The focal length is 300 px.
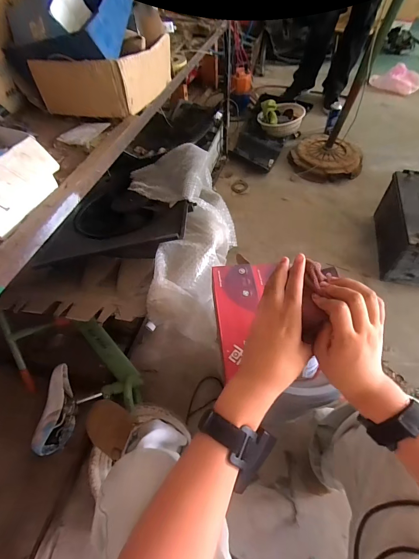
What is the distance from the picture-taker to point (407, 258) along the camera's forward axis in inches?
39.51

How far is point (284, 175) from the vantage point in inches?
58.23

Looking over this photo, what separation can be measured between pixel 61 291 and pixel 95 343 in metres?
0.183

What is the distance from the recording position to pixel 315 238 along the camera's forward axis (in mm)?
1256

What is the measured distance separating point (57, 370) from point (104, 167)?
0.578 metres

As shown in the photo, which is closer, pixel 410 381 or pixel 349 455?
pixel 349 455

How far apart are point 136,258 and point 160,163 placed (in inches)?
19.29

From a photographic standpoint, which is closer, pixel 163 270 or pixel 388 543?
pixel 388 543

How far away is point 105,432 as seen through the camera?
2.228 feet

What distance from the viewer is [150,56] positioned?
692 millimetres

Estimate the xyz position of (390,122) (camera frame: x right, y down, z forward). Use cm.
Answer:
(110.0, -95.1, 182.1)

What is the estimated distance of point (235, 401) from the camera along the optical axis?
0.313m

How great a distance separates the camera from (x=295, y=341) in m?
0.329

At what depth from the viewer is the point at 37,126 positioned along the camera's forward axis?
73.6cm

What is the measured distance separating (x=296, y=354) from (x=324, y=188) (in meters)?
1.268

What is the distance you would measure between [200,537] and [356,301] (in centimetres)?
26.1

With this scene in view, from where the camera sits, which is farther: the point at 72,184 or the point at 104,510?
the point at 72,184

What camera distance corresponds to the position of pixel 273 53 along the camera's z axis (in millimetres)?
2284

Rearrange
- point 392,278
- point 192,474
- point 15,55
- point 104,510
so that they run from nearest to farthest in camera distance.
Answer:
point 192,474, point 104,510, point 15,55, point 392,278

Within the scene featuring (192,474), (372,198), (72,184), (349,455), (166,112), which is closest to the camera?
(192,474)

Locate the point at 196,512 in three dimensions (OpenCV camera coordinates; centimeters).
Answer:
(-1.1, 20.7, 26.7)

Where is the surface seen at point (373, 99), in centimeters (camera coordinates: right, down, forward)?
(98.8, -108.3, 180.2)

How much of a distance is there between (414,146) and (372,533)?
6.272ft
